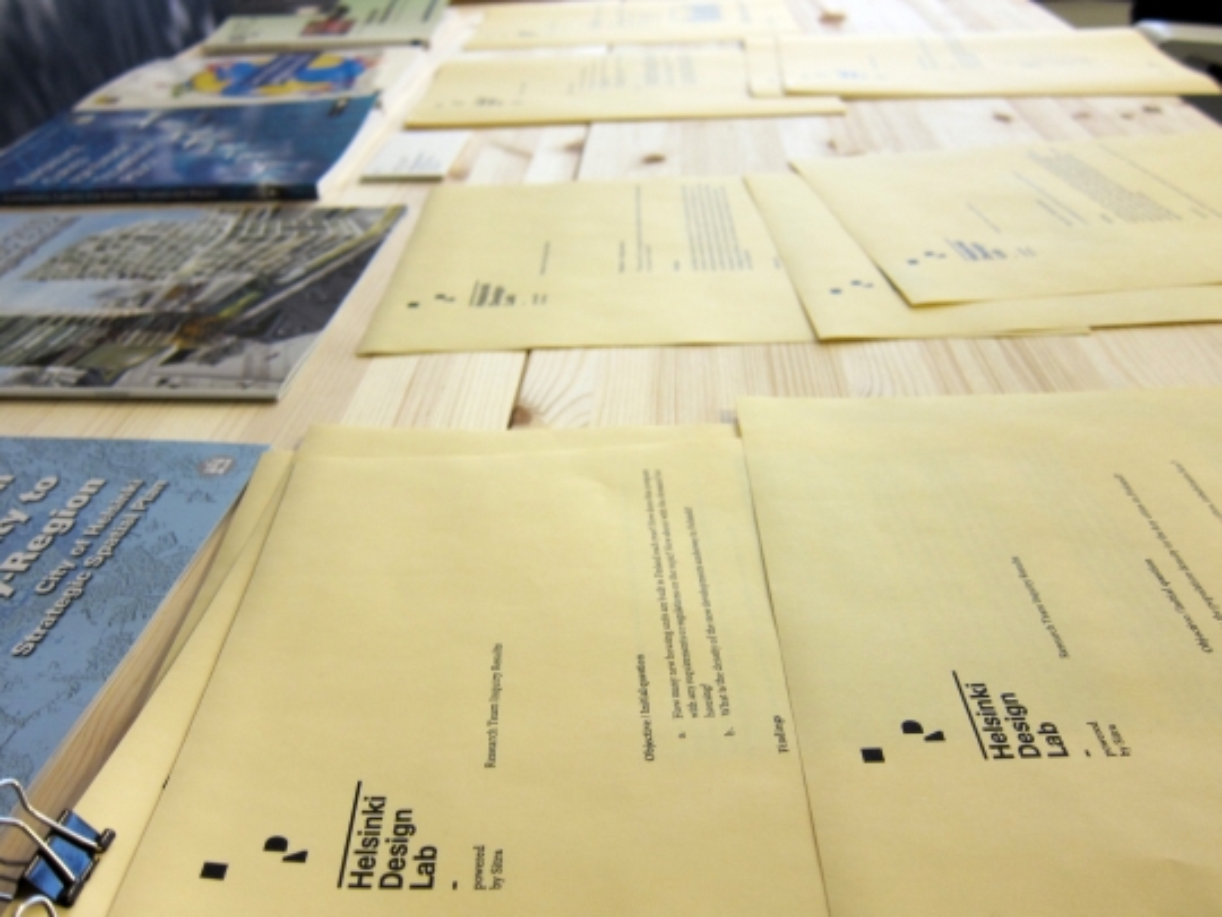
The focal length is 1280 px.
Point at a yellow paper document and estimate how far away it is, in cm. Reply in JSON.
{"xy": [587, 270], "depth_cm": 88.4}
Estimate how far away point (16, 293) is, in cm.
88.7
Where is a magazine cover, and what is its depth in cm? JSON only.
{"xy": [250, 80], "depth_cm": 124.6}
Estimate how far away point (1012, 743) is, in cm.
60.3
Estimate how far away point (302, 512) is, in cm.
70.8
